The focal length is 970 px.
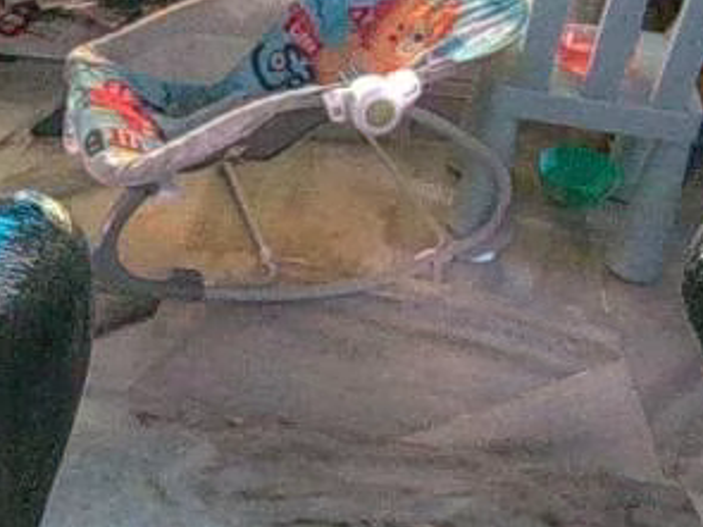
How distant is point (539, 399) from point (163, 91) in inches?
26.31

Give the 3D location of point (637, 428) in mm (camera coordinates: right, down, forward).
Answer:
(335, 192, 1161)

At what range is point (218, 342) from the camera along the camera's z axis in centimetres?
121.2

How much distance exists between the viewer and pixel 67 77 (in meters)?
1.341

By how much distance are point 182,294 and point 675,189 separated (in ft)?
2.200

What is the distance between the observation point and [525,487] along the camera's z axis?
107.8cm

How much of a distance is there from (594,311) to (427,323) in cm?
23.4

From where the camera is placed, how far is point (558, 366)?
123.4 cm

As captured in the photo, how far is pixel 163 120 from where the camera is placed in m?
1.318

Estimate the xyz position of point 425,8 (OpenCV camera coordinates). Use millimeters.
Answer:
(104, -363, 1369)

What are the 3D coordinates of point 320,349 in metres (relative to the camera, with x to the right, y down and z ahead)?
(-0.040, 0.106, 1.217)

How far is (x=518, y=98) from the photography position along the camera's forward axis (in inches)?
49.42

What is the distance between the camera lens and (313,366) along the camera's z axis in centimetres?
119.3

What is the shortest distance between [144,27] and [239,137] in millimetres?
345

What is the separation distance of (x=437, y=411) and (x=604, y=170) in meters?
0.560

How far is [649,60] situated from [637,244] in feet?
0.850

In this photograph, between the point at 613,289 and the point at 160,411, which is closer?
the point at 160,411

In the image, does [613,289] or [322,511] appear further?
[613,289]

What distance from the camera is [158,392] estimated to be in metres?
1.136

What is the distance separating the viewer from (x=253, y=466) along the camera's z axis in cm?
106.4
